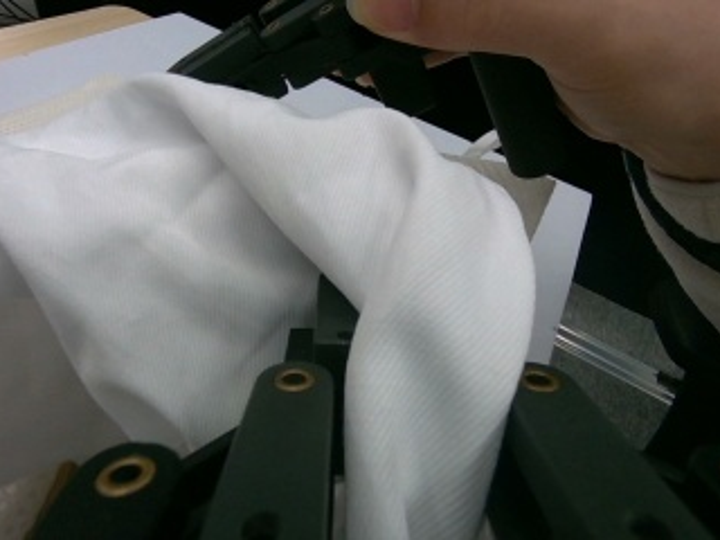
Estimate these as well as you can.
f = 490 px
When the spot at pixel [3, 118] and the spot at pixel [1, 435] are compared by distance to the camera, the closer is the spot at pixel [1, 435].
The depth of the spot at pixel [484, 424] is 6.7 centimetres.
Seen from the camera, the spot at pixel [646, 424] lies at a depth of 114.8 centimetres.
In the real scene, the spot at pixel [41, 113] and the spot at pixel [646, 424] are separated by 129.3 centimetres, point to point.
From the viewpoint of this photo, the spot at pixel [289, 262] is 9.7 centimetres away.
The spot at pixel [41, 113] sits 35.0 centimetres from the camera.
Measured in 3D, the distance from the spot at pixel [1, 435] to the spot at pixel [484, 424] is 21.4 centimetres.
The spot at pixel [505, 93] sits 18.1 centimetres from the camera.
